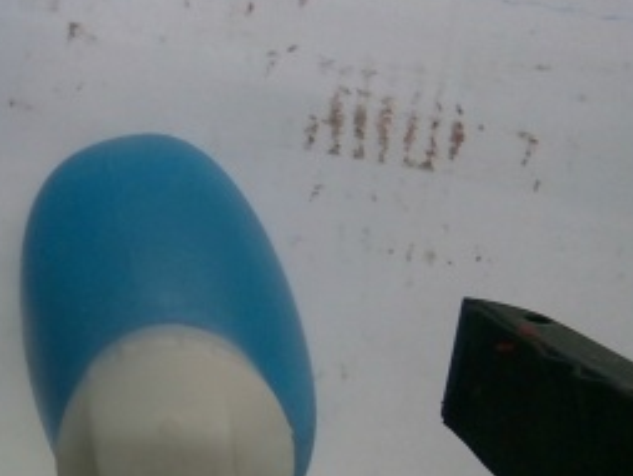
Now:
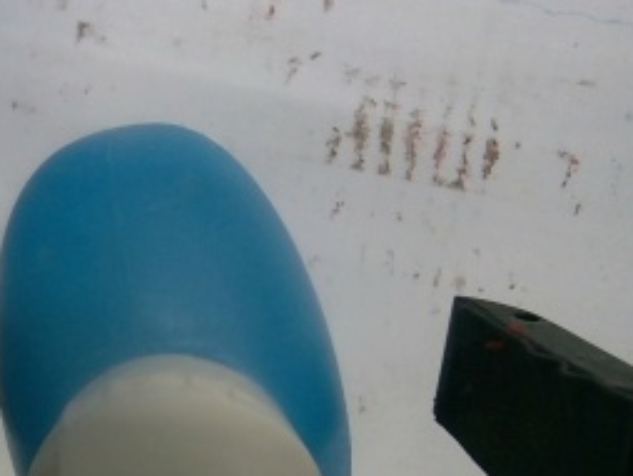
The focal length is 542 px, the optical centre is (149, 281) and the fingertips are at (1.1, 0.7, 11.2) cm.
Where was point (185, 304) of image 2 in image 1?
[178, 285]
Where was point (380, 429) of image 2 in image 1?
[359, 393]
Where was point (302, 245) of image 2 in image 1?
[285, 226]
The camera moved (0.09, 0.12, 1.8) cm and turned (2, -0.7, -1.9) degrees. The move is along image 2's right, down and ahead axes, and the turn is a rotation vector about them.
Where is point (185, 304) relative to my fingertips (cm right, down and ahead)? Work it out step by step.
In image 1: (178, 285)
Lens distortion: small
Without the rotation = (178, 285) rotated by (-2, 0.7, 1.9) degrees = (184, 305)
Disparity in x = 184 - 185 = -1 px, too small to triangulate
Estimated depth ≈ 8.4 cm
Right of the camera = (x - centre x) × depth / focal length = (185 - 149) × 8.4 / 542 = 0.6 cm
Down from the camera = (y - centre y) × depth / focal length = (304 - 281) × 8.4 / 542 = 0.4 cm
From the fingertips = (right, down, depth) - fingertips = (0.6, 0.4, 8.4) - (1.1, 0.7, 11.2) = (-0.5, -0.3, -2.8) cm
Between the fingers? maybe
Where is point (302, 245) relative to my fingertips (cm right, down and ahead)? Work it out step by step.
In image 1: (285, 226)
Lens distortion: small
Without the rotation = (285, 226) rotated by (-2, 0.7, 1.9) degrees = (293, 250)
Disparity in x = 293 - 302 = -9 px, too small to triangulate
Estimated depth ≈ 23.4 cm
Right of the camera = (x - centre x) × depth / focal length = (302 - 149) × 23.4 / 542 = 6.6 cm
Down from the camera = (y - centre y) × depth / focal length = (245 - 281) × 23.4 / 542 = -1.6 cm
From the fingertips = (right, down, depth) - fingertips = (6.6, -1.6, 23.4) - (1.1, 0.7, 11.2) = (5.5, -2.3, 12.2) cm
Between the fingers? no
